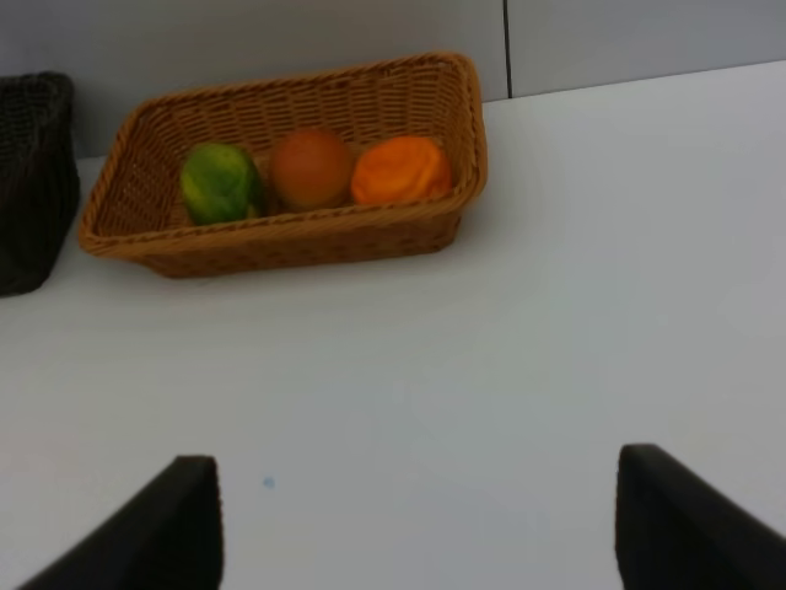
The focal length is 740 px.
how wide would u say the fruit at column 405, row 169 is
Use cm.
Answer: Looks like 6.9 cm.
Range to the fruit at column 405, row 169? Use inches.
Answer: Around 20.3 in.
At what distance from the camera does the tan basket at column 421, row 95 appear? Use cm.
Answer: Looks like 62.2 cm.
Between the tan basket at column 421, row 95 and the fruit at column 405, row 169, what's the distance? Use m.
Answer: Best guess: 0.135 m.
